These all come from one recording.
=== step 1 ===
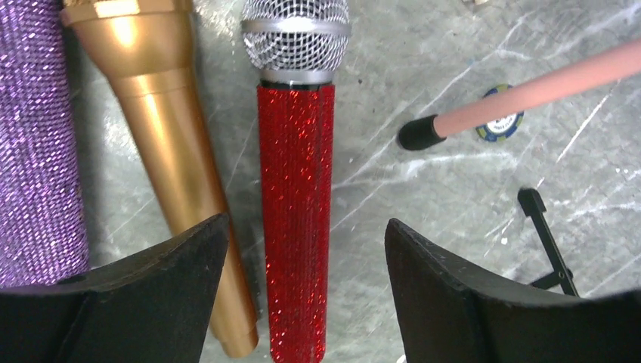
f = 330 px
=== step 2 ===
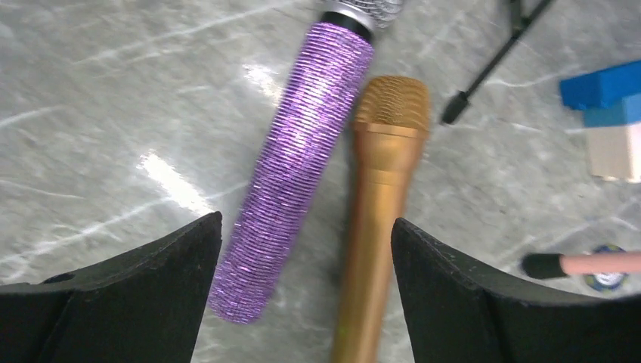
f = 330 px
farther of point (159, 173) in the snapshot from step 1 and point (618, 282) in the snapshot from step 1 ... point (618, 282) in the snapshot from step 1
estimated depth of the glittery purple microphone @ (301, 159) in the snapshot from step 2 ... 0.184 m
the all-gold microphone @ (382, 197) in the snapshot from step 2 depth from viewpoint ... 0.195 m
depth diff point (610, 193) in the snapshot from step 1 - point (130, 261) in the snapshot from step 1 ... 0.203 m
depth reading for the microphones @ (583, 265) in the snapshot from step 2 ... 0.223 m
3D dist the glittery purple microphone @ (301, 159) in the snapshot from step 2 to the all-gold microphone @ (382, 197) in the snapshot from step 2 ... 0.053 m
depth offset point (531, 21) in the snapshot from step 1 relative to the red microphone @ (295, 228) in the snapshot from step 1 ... 0.040 m
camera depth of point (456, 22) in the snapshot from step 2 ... 0.228 m
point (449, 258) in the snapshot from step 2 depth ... 0.095 m
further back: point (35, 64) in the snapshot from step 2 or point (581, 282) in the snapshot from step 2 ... point (581, 282) in the snapshot from step 2
